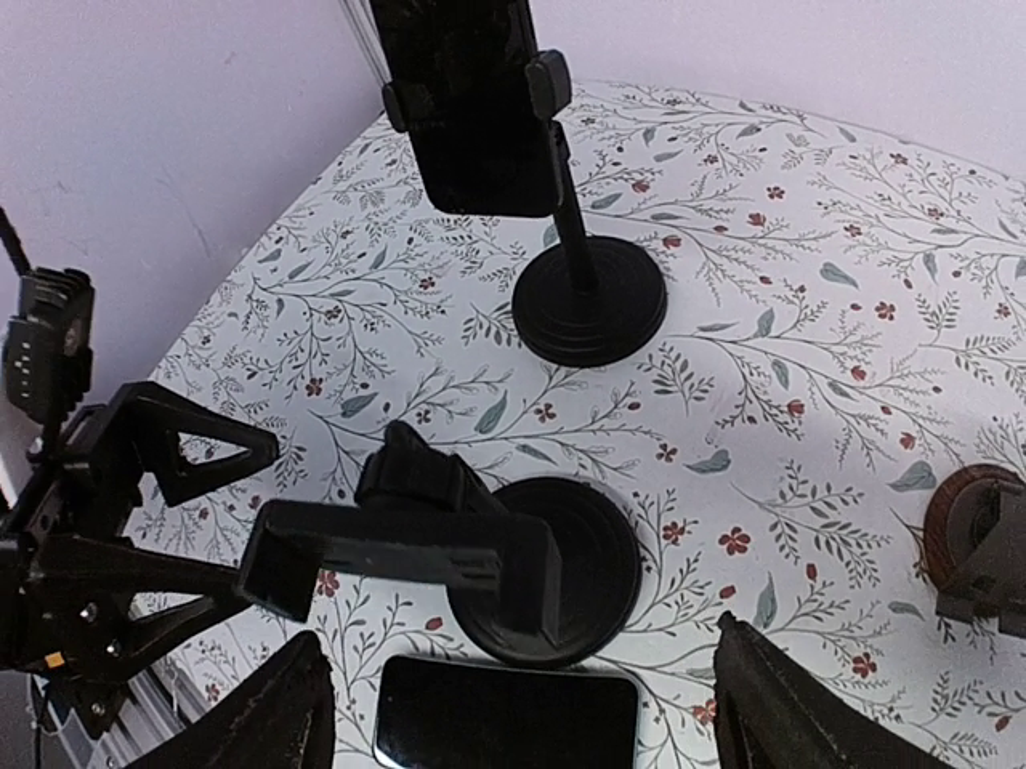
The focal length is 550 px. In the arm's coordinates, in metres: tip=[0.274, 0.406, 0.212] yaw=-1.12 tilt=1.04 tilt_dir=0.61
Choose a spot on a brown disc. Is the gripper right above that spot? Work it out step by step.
Brown disc: pixel (941, 564)
Going straight down, the gripper lands at: (620, 681)
Gap right in the picture ≈ 0.189 m
Gap up in the picture ≈ 0.030 m
Picture right, in the arm's axes = (cos(yaw), sin(yaw)) = (cos(-1.12), sin(-1.12)) = (0.436, -0.900)
Picture up, in the arm's axes = (-sin(yaw), cos(yaw)) = (0.900, 0.436)
Move = gap right × picture right + gap up × picture up = 0.189 × (0.436, -0.900) + 0.030 × (0.900, 0.436) = (0.109, -0.157) m
Target = tip + move = (0.274, 0.406) + (0.109, -0.157) = (0.383, 0.249) m
Length of the move = √(0.109² + (-0.157)²) = 0.191 m
Lined up (within 0.02 m)? 0.191 ≥ 0.02, so no
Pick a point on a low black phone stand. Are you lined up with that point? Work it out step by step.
Low black phone stand: pixel (536, 559)
Going straight down, the gripper lands at: (620, 681)
Gap right in the picture ≈ 0.005 m (measured in the arm's xy plane; from this camera angle, the point appears left of the landing spot)
Gap up in the picture ≈ 0.019 m
Picture right, in the arm's axes = (cos(yaw), sin(yaw)) = (cos(-1.12), sin(-1.12)) = (0.436, -0.900)
Picture up, in the arm's axes = (-sin(yaw), cos(yaw)) = (0.900, 0.436)
Move = gap right × picture right + gap up × picture up = 0.005 × (0.436, -0.900) + 0.019 × (0.900, 0.436) = (0.019, 0.004) m
Target = tip + move = (0.274, 0.406) + (0.019, 0.004) = (0.293, 0.410) m
Length of the move = √(0.019² + 0.004²) = 0.019 m
Lined up (within 0.02 m)? 0.019 < 0.02, so yes
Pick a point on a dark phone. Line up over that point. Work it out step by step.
Dark phone: pixel (460, 52)
Going straight down, the gripper lands at: (620, 681)
Gap right in the picture ≈ -0.014 m
Gap up in the picture ≈ 0.211 m
Picture right, in the arm's axes = (cos(yaw), sin(yaw)) = (cos(-1.12), sin(-1.12)) = (0.436, -0.900)
Picture up, in the arm's axes = (-sin(yaw), cos(yaw)) = (0.900, 0.436)
Move = gap right × picture right + gap up × picture up = -0.014 × (0.436, -0.900) + 0.211 × (0.900, 0.436) = (0.184, 0.105) m
Target = tip + move = (0.274, 0.406) + (0.184, 0.105) = (0.458, 0.511) m
Length of the move = √(0.184² + 0.105²) = 0.212 m
Lined up before moving (within 0.02 m)? 0.212 ≥ 0.02, so no
